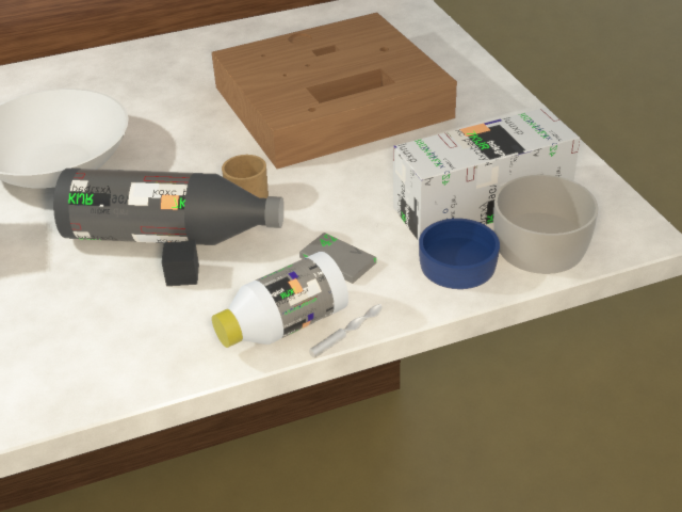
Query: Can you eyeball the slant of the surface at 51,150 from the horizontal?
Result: 0 deg
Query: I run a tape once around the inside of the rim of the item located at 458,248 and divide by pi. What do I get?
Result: 66 millimeters
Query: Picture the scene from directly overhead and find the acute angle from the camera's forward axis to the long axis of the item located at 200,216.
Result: 82 deg
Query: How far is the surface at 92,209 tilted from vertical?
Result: 29 deg
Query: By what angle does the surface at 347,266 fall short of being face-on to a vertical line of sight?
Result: 0 deg
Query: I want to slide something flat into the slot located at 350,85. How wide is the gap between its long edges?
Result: 37 millimeters
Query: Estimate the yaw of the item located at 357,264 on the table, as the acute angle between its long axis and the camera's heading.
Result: 50 deg
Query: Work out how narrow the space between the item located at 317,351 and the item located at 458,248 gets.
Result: 60 millimeters
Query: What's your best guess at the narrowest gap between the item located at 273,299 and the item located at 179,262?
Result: 68 millimeters
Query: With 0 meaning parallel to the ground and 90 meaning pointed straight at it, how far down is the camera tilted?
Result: 40 deg
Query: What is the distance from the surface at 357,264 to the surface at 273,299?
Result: 123 millimeters
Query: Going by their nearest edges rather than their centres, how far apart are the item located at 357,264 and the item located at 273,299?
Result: 24 millimeters
